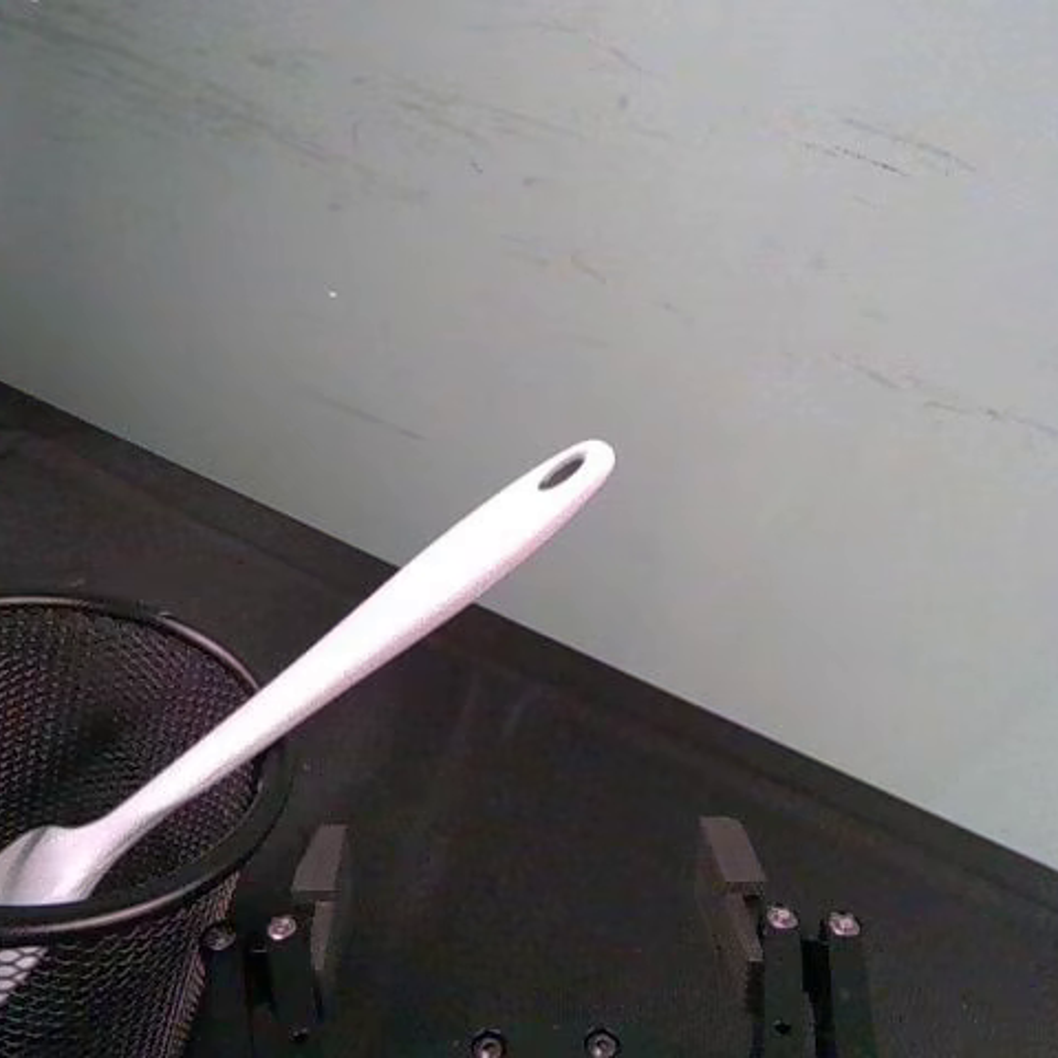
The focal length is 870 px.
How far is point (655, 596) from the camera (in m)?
0.747
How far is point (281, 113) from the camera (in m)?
0.697
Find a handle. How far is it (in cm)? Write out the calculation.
Location: (481, 549)
Edges: (103, 851), (609, 446)
Span in pixels = √((609 - 103)² + (851 - 446)²) = 648 px
Physical span ≈ 13.3 cm
Distance from the camera = focal length · physical span / span in pixels = 870 · 13.3 / 648 = 17.9 cm
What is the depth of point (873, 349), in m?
0.627
